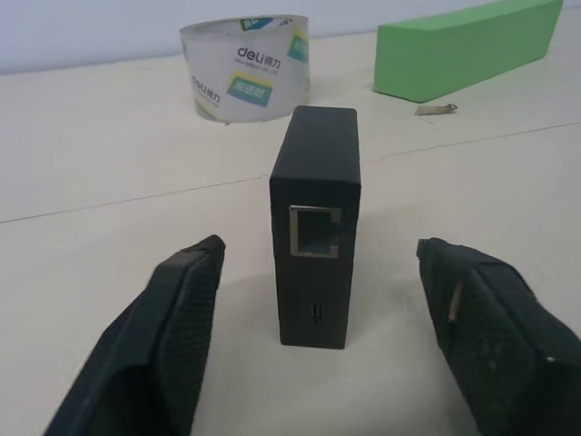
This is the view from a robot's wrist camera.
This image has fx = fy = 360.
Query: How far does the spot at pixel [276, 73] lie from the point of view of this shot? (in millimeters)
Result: 254
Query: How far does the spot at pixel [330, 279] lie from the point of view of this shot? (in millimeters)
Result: 90
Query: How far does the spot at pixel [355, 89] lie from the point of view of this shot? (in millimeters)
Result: 318
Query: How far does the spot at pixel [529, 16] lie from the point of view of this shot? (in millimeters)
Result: 308
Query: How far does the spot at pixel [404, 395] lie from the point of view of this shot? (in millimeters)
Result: 89
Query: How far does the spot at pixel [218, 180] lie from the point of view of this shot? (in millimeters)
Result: 195
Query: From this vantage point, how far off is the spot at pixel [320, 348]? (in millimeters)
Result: 103
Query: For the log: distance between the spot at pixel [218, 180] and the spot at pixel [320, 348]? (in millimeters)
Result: 119
